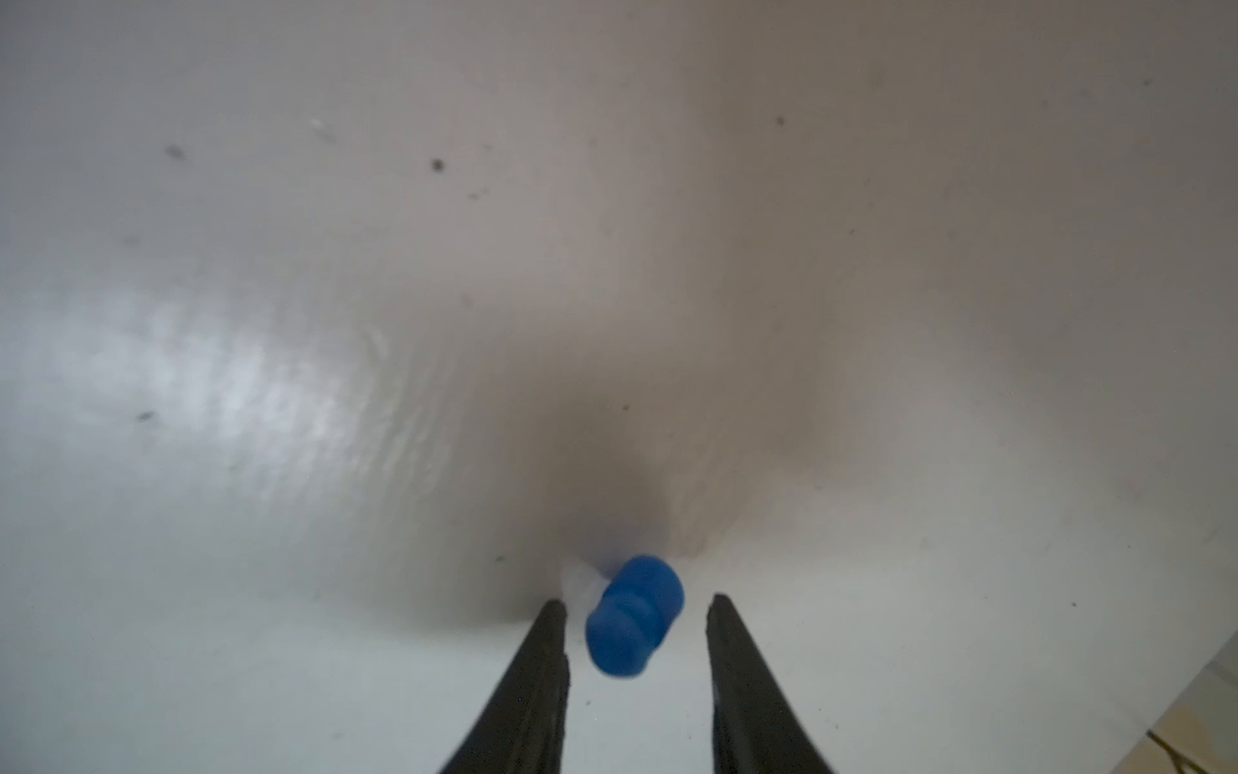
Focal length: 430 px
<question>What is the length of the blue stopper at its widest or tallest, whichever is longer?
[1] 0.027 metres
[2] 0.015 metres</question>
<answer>1</answer>
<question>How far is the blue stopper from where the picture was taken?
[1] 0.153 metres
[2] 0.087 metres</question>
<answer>2</answer>
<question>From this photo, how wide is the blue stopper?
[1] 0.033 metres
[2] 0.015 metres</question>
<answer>2</answer>
